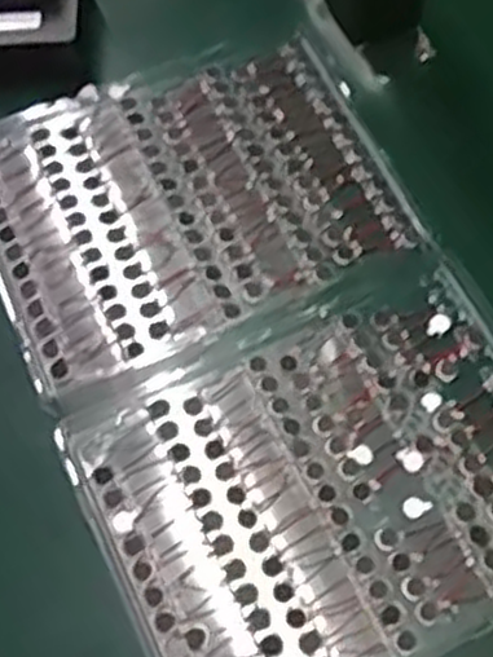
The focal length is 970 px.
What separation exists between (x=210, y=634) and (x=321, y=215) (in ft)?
0.704

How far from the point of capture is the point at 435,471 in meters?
0.441

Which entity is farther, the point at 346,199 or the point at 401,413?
the point at 346,199

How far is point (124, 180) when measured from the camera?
522 mm

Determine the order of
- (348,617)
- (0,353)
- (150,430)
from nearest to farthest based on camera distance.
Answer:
(348,617) → (150,430) → (0,353)

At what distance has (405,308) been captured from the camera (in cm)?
47.8

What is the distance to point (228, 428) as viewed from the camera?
0.457 m

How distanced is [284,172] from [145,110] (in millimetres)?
87

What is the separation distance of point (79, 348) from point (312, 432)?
0.399ft

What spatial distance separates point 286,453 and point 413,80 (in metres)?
0.235

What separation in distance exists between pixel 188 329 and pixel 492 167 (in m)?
0.226

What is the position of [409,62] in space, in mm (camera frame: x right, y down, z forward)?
(92, -151, 546)

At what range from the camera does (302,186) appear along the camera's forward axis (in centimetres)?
51.3

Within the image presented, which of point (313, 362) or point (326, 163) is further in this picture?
point (326, 163)

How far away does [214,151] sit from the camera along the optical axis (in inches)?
20.80

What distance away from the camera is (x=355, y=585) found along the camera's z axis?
16.54 inches

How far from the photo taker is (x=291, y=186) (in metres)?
0.514

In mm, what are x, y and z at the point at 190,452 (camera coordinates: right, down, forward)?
(-25, 56, 450)

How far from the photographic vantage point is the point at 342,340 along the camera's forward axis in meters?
0.470

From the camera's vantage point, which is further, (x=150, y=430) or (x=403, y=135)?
(x=403, y=135)

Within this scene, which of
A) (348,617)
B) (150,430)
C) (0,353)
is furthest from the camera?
(0,353)

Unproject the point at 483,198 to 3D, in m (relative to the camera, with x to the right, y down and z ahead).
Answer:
(0.145, -0.080, 0.589)

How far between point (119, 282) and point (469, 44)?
241 millimetres
